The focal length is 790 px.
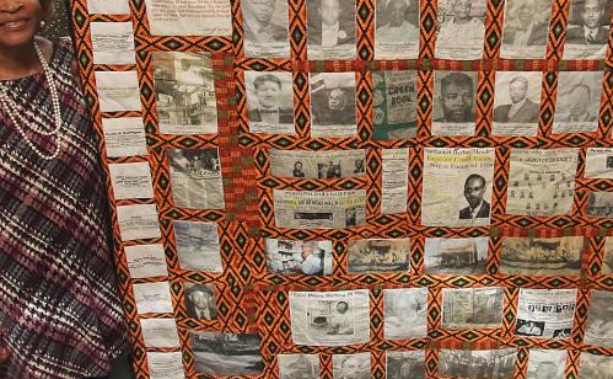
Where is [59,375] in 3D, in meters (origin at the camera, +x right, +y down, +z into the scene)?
(-0.62, 0.47, 2.15)

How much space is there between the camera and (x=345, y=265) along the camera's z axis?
7.39 feet

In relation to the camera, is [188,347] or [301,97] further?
[188,347]

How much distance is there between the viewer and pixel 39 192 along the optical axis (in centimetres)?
204

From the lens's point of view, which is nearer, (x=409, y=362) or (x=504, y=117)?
(x=504, y=117)

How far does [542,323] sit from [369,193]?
65cm

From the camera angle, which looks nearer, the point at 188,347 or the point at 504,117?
the point at 504,117

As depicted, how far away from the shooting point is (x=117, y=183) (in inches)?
86.6

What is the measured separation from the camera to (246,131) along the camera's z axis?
6.92ft

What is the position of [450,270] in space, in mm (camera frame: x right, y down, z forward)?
(415, 230, 2231)

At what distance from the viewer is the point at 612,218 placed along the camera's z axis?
2.09 meters

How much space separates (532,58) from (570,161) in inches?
12.2

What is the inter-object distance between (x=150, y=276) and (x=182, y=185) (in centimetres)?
31

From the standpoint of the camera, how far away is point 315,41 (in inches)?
78.1

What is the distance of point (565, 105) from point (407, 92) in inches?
16.4

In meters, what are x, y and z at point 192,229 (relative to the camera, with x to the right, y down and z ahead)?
(-0.30, 0.11, 2.25)

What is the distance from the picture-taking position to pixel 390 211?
2169 mm

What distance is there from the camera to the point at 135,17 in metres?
2.01

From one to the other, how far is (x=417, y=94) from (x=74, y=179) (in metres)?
0.89

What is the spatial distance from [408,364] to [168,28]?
1191mm

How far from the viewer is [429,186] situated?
2.12m
